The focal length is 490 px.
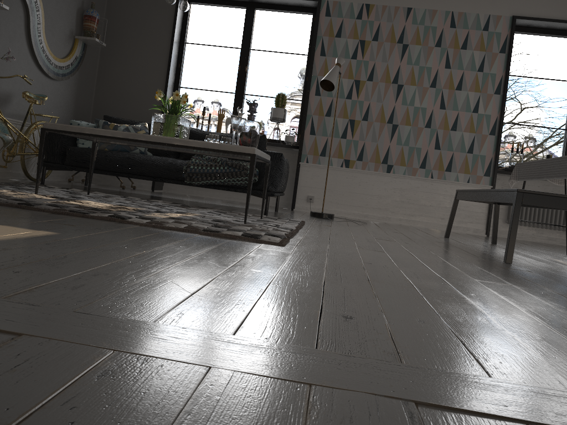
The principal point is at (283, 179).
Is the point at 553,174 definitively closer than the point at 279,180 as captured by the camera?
Yes

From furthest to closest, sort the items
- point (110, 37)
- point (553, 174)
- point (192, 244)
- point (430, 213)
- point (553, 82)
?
point (553, 82)
point (110, 37)
point (430, 213)
point (553, 174)
point (192, 244)

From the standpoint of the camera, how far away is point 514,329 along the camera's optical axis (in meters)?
1.28

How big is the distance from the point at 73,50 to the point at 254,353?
569cm

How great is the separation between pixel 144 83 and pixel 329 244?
435 centimetres

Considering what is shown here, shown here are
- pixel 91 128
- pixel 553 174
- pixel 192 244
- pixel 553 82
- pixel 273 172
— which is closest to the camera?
pixel 192 244

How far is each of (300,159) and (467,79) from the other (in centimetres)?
220

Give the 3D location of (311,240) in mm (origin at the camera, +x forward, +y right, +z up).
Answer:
(2821, 161, -354)

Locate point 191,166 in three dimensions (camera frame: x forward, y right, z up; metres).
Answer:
(4.40, -0.82, 0.11)

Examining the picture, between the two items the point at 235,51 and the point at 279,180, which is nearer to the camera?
the point at 279,180

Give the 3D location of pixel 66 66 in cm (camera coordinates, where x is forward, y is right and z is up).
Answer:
(557, -247, 128)

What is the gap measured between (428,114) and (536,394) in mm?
5349

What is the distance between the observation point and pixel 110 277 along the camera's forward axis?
4.19 feet

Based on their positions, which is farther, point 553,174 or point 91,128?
point 553,174

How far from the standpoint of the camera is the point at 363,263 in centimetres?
216

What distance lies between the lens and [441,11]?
5894 millimetres

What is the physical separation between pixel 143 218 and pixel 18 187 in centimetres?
166

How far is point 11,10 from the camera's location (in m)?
4.64

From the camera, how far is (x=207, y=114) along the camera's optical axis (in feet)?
124

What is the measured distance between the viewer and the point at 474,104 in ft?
19.1

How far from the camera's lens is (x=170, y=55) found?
6198mm

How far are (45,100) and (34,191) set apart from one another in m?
2.22

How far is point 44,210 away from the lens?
2.52 meters
